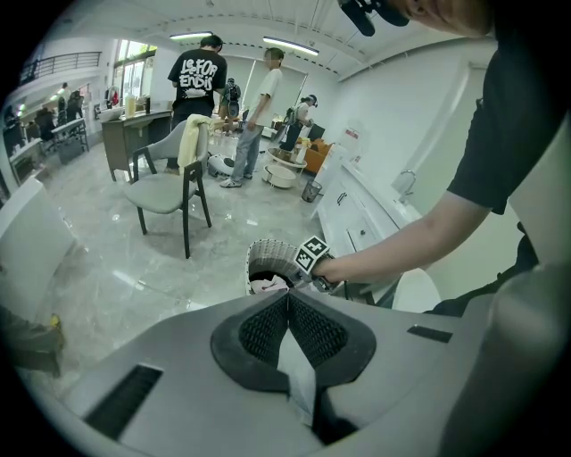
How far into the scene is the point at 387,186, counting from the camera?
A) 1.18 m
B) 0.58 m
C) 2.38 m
A) 1.18 m
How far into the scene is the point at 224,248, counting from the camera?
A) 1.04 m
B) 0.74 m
A) 1.04 m
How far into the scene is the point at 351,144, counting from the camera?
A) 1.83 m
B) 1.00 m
A) 1.83 m
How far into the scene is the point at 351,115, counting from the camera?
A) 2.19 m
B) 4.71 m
A) 2.19 m
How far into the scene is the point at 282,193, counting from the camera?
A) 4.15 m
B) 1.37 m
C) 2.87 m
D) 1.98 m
D) 1.98 m
